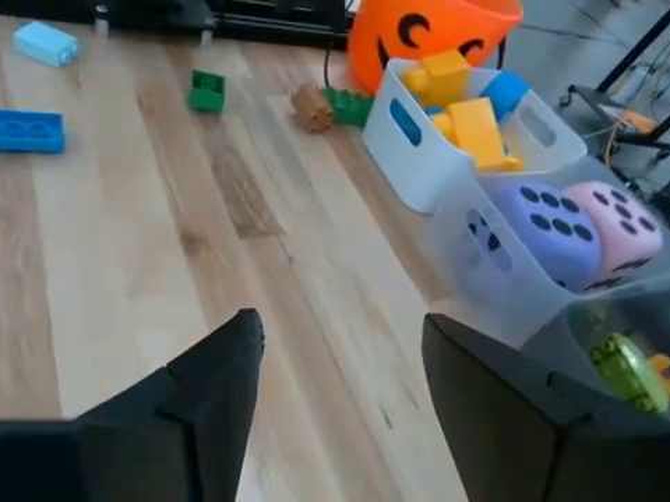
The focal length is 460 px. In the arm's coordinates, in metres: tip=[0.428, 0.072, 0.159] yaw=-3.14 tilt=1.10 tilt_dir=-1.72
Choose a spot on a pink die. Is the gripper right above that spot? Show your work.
Pink die: at (630, 232)
Spot straight below the gripper: (222, 499)
Offset right in the image ≈ 0.298 m
Offset up in the image ≈ 0.201 m
Image right, in the arm's axes = (cos(yaw), sin(yaw)) = (cos(-3.14), sin(-3.14)) = (-1.000, -0.002)
Image up, in the arm's axes = (-sin(yaw), cos(yaw)) = (0.002, -1.000)
Move = offset right * image right + offset up * image up = 0.298 * (-1.000, -0.002) + 0.201 * (0.002, -1.000) = (-0.298, -0.202) m
Target = tip + move = (0.428, 0.072) + (-0.298, -0.202) = (0.130, -0.130) m
Distance to move = sqrt((-0.298)^2 + (-0.202)^2) = 0.360 m
Lined up (within 0.02 m)? 0.360 >= 0.02, so no
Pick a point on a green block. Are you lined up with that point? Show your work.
Green block: at (208, 82)
Spot straight below the gripper: (222, 499)
Offset right in the image ≈ -0.058 m
Offset up in the image ≈ 0.337 m
Image right, in the arm's axes = (cos(yaw), sin(yaw)) = (cos(-3.14), sin(-3.14)) = (-1.000, -0.002)
Image up, in the arm's axes = (-sin(yaw), cos(yaw)) = (0.002, -1.000)
Move = offset right * image right + offset up * image up = -0.058 * (-1.000, -0.002) + 0.337 * (0.002, -1.000) = (0.059, -0.337) m
Target = tip + move = (0.428, 0.072) + (0.059, -0.337) = (0.487, -0.265) m
Distance to move = sqrt(0.059^2 + (-0.337)^2) = 0.342 m
Lined up (within 0.02 m)? 0.342 >= 0.02, so no
